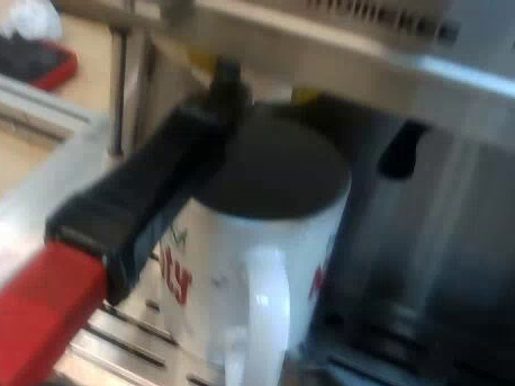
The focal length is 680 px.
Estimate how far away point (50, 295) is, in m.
0.18
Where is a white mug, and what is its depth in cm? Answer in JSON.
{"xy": [246, 248], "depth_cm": 27.5}
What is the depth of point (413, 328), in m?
0.36
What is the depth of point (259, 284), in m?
0.27
